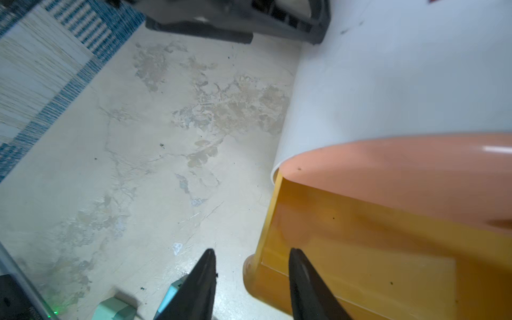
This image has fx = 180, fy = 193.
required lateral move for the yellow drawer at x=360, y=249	Right
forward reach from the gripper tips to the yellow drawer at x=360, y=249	5.1cm
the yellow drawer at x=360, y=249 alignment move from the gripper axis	Right: 9.7cm; down: 5.5cm
